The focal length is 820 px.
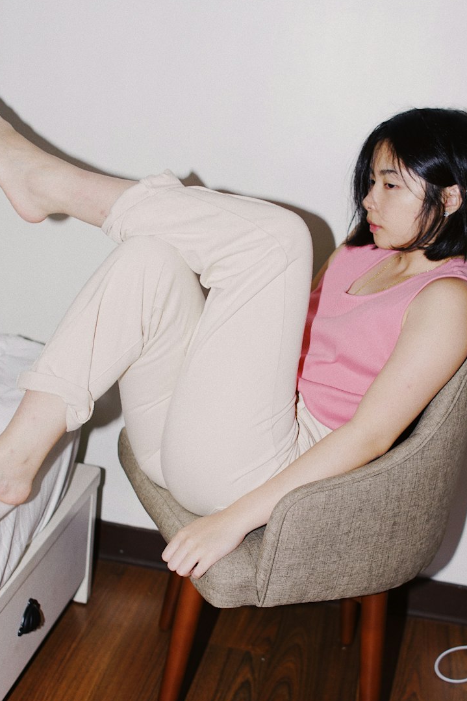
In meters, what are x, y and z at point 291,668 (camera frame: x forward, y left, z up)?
(1.71, -0.12, -0.67)

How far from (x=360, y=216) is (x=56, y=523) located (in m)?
0.85

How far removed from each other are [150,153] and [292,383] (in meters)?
0.68

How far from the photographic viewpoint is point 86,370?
1282mm

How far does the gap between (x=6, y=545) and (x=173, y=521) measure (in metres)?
0.28

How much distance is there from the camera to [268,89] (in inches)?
66.7

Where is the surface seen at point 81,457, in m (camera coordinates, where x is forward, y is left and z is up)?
(2.00, 0.37, -0.26)

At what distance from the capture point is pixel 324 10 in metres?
1.64

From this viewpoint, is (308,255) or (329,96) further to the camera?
(329,96)

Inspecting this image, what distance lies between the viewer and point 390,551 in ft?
4.38

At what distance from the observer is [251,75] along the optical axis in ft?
5.55

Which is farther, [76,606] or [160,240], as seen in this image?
[76,606]

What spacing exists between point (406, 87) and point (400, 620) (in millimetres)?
1198

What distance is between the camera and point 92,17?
1713 mm

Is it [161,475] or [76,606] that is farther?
[76,606]

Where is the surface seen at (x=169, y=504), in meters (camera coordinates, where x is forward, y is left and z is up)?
(1.43, 0.11, -0.27)

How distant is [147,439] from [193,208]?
41 cm

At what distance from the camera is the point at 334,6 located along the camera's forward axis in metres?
1.63

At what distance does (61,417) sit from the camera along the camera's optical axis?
1.29m

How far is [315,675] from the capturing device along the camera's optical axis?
170cm

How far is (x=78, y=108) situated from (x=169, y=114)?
20 cm
